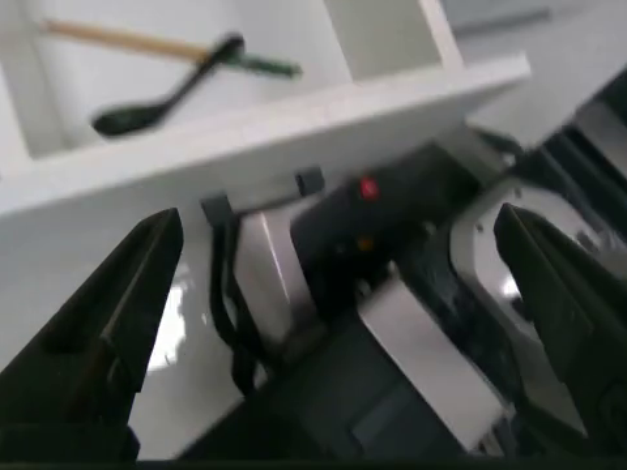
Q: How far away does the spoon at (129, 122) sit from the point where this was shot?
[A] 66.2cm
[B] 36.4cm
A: B
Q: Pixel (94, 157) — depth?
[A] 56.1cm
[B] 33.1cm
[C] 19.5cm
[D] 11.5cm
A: C
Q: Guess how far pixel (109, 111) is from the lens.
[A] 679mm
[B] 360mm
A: B
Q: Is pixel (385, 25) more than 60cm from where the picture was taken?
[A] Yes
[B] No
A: B
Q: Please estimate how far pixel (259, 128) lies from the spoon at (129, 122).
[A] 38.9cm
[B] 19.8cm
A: B
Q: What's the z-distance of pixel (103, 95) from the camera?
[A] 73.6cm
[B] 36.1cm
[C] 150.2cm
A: B
